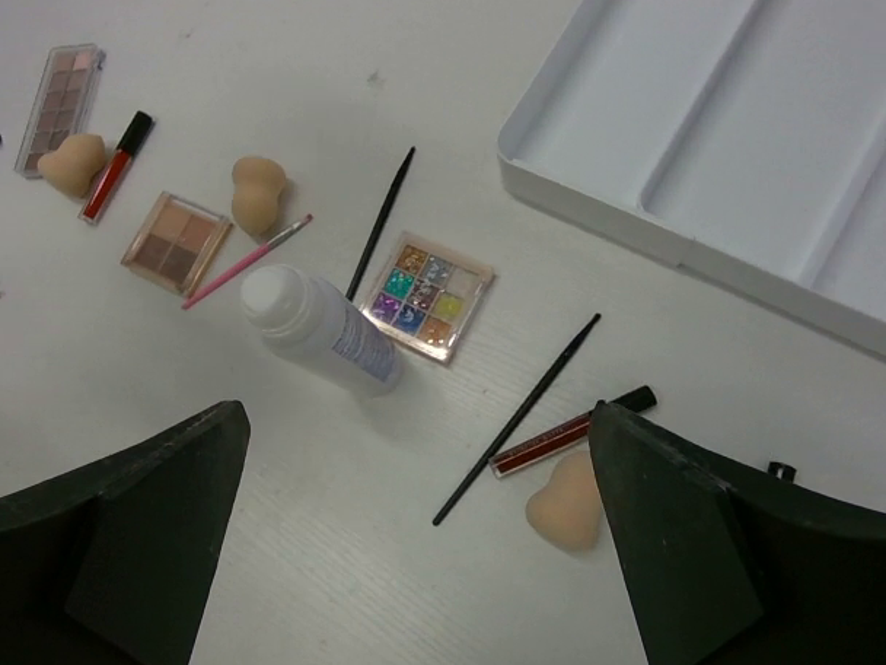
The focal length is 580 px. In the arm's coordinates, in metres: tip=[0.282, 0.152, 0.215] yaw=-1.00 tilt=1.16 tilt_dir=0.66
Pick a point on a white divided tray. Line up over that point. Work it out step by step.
White divided tray: at (700, 123)
Going straight down, the gripper lands at: (492, 466)
Error right in the image ≈ 0.144 m
Error up in the image ≈ 0.214 m
Image right, in the arm's axes = (cos(yaw), sin(yaw)) = (cos(-1.00), sin(-1.00)) = (0.540, -0.841)
Image up, in the arm's axes = (-sin(yaw), cos(yaw)) = (0.841, 0.540)
Move = error right × image right + error up × image up = 0.144 × (0.540, -0.841) + 0.214 × (0.841, 0.540) = (0.258, -0.006) m
Target = tip + move = (0.282, 0.152) + (0.258, -0.006) = (0.540, 0.146) m
Length of the move = √(0.258² + (-0.006)²) = 0.258 m
Lined up before moving (within 0.02 m)? 0.258 ≥ 0.02, so no
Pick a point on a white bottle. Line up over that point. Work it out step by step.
White bottle: at (308, 323)
Going straight down, the gripper lands at: (492, 466)
Error right in the image ≈ -0.065 m
Error up in the image ≈ 0.052 m
Image right, in the arm's axes = (cos(yaw), sin(yaw)) = (cos(-1.00), sin(-1.00)) = (0.540, -0.841)
Image up, in the arm's axes = (-sin(yaw), cos(yaw)) = (0.841, 0.540)
Move = error right × image right + error up × image up = -0.065 × (0.540, -0.841) + 0.052 × (0.841, 0.540) = (0.009, 0.083) m
Target = tip + move = (0.282, 0.152) + (0.009, 0.083) = (0.291, 0.235) m
Length of the move = √(0.009² + 0.083²) = 0.083 m
Lined up before moving (within 0.02 m)? 0.083 ≥ 0.02, so no
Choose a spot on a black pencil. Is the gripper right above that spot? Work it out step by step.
Black pencil: at (573, 347)
Going straight down, the gripper lands at: (492, 466)
Error right in the image ≈ 0.052 m
Error up in the image ≈ 0.070 m
Image right, in the arm's axes = (cos(yaw), sin(yaw)) = (cos(-1.00), sin(-1.00)) = (0.540, -0.841)
Image up, in the arm's axes = (-sin(yaw), cos(yaw)) = (0.841, 0.540)
Move = error right × image right + error up × image up = 0.052 × (0.540, -0.841) + 0.070 × (0.841, 0.540) = (0.087, -0.006) m
Target = tip + move = (0.282, 0.152) + (0.087, -0.006) = (0.369, 0.146) m
Length of the move = √(0.087² + (-0.006)²) = 0.087 m
Lined up (within 0.02 m)? 0.087 ≥ 0.02, so no
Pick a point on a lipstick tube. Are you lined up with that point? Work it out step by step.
Lipstick tube: at (139, 129)
Going straight down, the gripper lands at: (492, 466)
Error right in the image ≈ -0.280 m
Error up in the image ≈ 0.276 m
Image right, in the arm's axes = (cos(yaw), sin(yaw)) = (cos(-1.00), sin(-1.00)) = (0.540, -0.841)
Image up, in the arm's axes = (-sin(yaw), cos(yaw)) = (0.841, 0.540)
Move = error right × image right + error up × image up = -0.280 × (0.540, -0.841) + 0.276 × (0.841, 0.540) = (0.081, 0.385) m
Target = tip + move = (0.282, 0.152) + (0.081, 0.385) = (0.363, 0.537) m
Length of the move = √(0.081² + 0.385²) = 0.393 m
Lined up (within 0.02 m)? 0.393 ≥ 0.02, so no
